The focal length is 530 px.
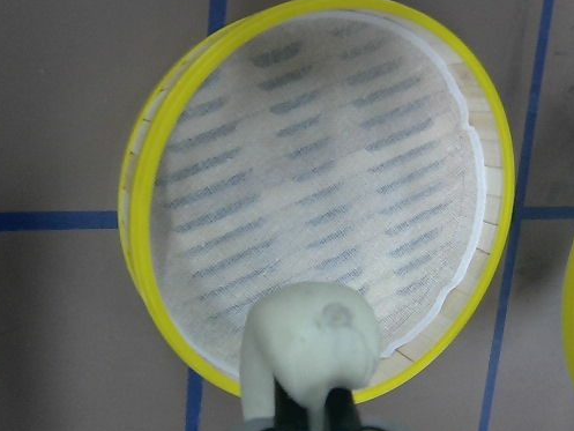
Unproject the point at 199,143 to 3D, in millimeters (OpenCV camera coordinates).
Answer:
(-46, -38, 278)

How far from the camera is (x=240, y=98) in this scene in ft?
0.921

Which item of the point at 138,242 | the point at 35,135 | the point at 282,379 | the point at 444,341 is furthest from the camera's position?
the point at 444,341

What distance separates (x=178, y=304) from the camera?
28.4cm

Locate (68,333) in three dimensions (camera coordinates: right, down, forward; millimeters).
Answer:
(-122, 66, 295)

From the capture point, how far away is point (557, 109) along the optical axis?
15.97 inches

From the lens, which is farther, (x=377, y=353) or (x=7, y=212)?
(x=7, y=212)

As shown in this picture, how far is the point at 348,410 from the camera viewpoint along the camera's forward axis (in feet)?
0.430

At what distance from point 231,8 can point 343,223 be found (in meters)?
0.139

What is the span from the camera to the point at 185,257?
0.937 ft

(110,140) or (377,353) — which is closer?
(377,353)

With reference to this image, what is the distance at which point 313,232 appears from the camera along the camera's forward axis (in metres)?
0.314

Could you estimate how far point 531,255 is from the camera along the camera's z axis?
426 millimetres

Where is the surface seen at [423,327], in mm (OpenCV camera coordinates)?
(82, 67, 325)

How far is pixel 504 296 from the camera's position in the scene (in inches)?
16.67

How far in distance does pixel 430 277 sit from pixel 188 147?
168mm

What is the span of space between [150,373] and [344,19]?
23.1 centimetres

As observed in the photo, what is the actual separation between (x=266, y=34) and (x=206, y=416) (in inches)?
9.23

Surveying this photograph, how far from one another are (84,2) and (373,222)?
20.1 centimetres

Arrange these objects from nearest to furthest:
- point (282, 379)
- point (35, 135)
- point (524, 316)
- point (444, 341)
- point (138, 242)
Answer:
point (282, 379) < point (138, 242) < point (35, 135) < point (444, 341) < point (524, 316)

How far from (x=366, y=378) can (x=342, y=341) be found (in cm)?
1.2

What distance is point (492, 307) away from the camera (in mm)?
421

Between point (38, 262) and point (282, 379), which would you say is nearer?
point (282, 379)
